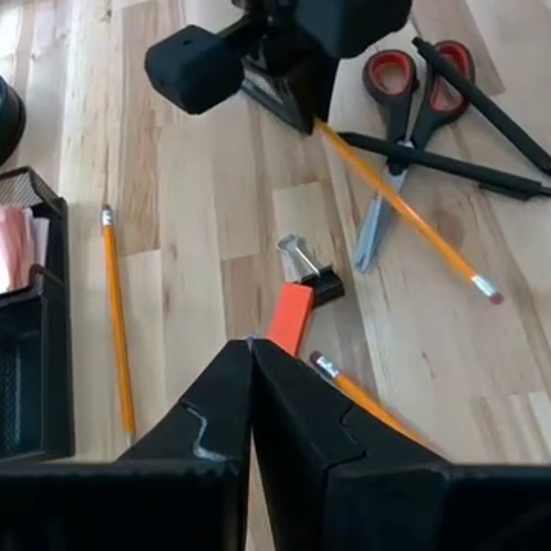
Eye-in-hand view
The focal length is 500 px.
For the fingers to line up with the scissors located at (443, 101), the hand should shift 156 mm right.
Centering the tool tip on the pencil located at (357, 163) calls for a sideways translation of 90 mm right.
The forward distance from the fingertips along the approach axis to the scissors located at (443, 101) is 285 mm.
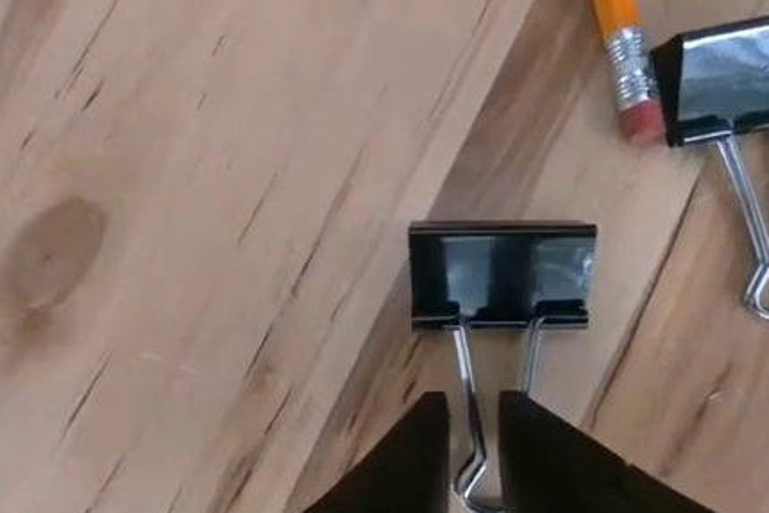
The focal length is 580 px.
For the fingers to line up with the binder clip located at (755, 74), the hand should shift 47 mm right.
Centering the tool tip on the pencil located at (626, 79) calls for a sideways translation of 27 mm right.
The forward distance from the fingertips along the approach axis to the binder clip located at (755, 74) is 13 mm.
